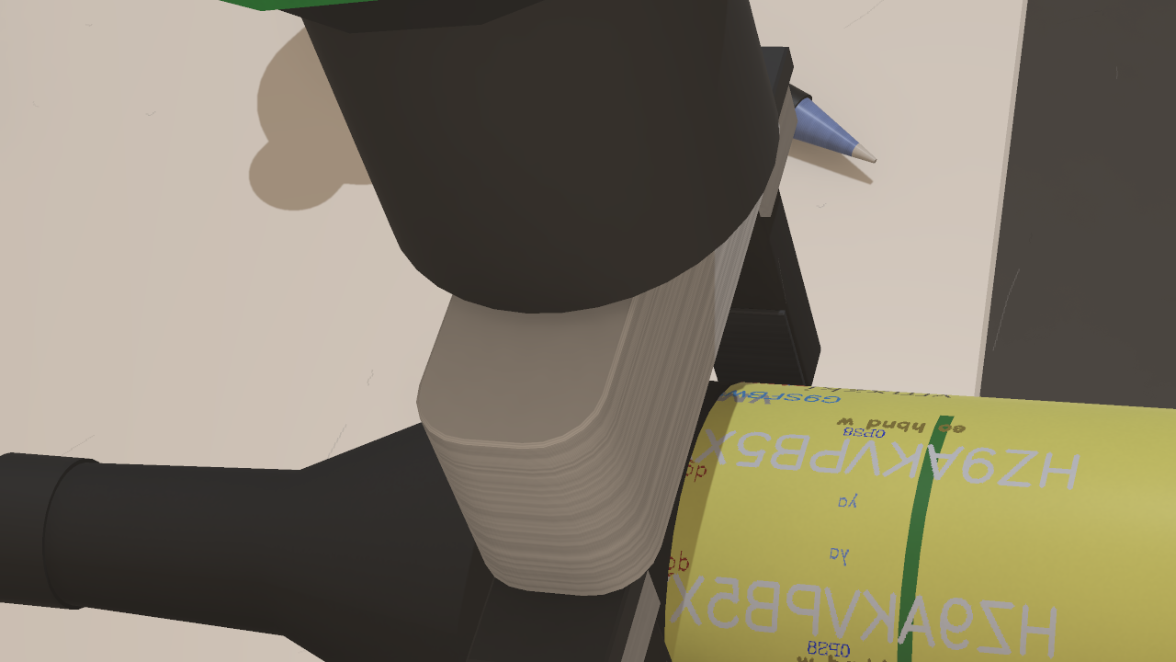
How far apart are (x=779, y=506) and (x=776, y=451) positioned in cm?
1.1

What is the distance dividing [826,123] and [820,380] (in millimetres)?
104

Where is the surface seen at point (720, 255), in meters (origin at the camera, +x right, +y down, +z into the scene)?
(0.021, -0.012, 0.436)

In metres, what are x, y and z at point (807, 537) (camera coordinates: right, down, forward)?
(0.036, 0.034, 0.459)

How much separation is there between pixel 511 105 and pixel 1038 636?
0.457 feet

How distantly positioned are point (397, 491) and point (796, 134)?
0.54 metres

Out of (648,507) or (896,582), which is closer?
(648,507)

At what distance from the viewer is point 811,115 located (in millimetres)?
1014

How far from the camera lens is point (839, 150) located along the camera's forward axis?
39.90 inches

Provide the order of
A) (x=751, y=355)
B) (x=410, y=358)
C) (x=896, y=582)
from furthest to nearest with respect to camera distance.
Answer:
1. (x=410, y=358)
2. (x=751, y=355)
3. (x=896, y=582)

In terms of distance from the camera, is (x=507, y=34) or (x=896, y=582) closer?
(x=507, y=34)

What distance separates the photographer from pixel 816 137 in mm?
1014

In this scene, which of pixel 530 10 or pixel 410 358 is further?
pixel 410 358

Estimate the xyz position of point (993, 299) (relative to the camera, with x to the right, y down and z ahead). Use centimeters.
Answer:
(26.7, -2.1, 181.2)

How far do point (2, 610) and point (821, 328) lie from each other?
30.1cm

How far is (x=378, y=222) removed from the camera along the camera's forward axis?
1.01 metres

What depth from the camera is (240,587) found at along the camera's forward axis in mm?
517

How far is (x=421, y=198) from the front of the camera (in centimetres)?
38.5

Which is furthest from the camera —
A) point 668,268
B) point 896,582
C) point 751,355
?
point 751,355

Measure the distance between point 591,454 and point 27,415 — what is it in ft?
1.99

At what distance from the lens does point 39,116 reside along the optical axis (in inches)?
40.93

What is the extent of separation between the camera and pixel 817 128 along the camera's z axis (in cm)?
101.3

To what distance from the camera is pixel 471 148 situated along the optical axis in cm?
37.1
